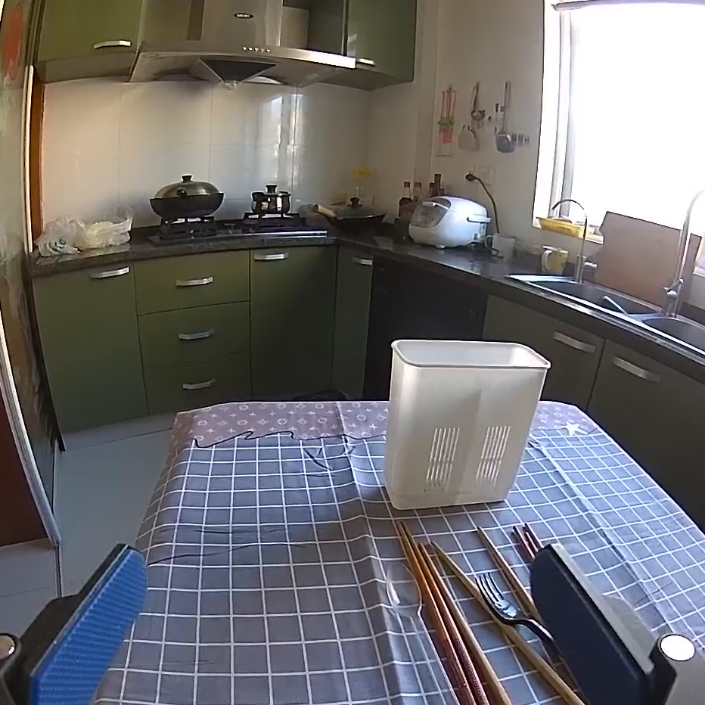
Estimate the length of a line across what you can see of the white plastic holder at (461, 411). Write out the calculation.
Physical size: about 16.3 cm
Opposite edges: (461, 504), (472, 342)
Size in pixels = sqrt((472 - 461)^2 + (504 - 342)^2) = 162 px
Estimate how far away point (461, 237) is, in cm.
170.6
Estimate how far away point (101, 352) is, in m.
1.64
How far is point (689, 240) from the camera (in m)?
1.04
